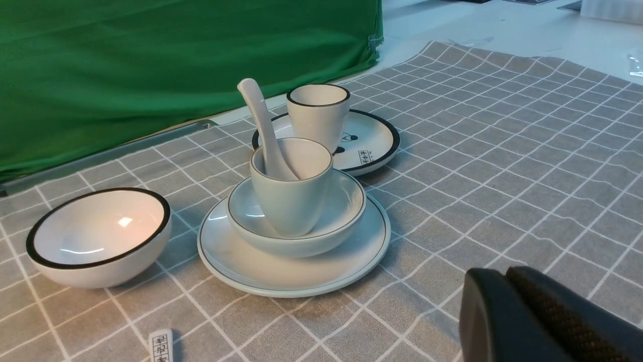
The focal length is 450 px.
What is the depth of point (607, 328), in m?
0.084
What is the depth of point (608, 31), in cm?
108.1
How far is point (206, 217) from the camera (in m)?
0.441
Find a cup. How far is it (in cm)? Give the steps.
Pixel: (291, 200)
Edge pixels: (253, 187), (328, 187)
Size in pixels = 328 − 253 = 75 px
Actual size ≈ 6.4 cm
Distance from the camera = focal length × actual size ÷ size in pixels = 450 × 6.4 ÷ 75 = 38.4 cm
